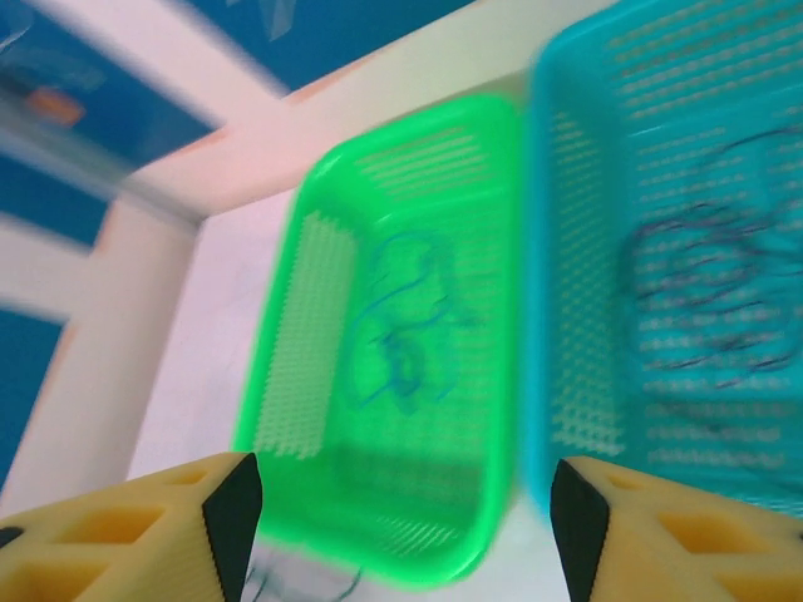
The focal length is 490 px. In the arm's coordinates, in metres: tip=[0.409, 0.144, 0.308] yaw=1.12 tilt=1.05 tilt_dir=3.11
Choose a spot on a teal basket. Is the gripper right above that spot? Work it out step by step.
Teal basket: pixel (661, 370)
Spot straight below the gripper: (671, 520)
Gap right in the picture ≈ 0.013 m (measured parallel to the ground, though from here the point appears left of the landing spot)
Gap up in the picture ≈ 0.095 m
Picture right, in the arm's axes = (cos(yaw), sin(yaw)) = (cos(1.12), sin(1.12)) = (0.436, 0.900)
Picture up, in the arm's axes = (-sin(yaw), cos(yaw)) = (-0.900, 0.436)
Move = gap right × picture right + gap up × picture up = 0.013 × (0.436, 0.900) + 0.095 × (-0.900, 0.436) = (-0.080, 0.053) m
New position = tip + move = (0.409, 0.144) + (-0.080, 0.053) = (0.329, 0.197) m
Distance to move = √((-0.080)² + 0.053²) = 0.096 m
Lined up (within 0.02 m)? 0.096 ≥ 0.02, so no
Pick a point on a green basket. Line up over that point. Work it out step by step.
Green basket: pixel (378, 414)
Spot straight below the gripper: (671, 520)
Gap right in the picture ≈ -0.237 m
Gap up in the picture ≈ 0.097 m
Picture right, in the arm's axes = (cos(yaw), sin(yaw)) = (cos(1.12), sin(1.12)) = (0.436, 0.900)
Picture up, in the arm's axes = (-sin(yaw), cos(yaw)) = (-0.900, 0.436)
Move = gap right × picture right + gap up × picture up = -0.237 × (0.436, 0.900) + 0.097 × (-0.900, 0.436) = (-0.191, -0.171) m
New position = tip + move = (0.409, 0.144) + (-0.191, -0.171) = (0.218, -0.027) m
Distance to move = √((-0.191)² + (-0.171)²) = 0.256 m
Already lined up (within 0.02 m)? 0.256 ≥ 0.02, so no
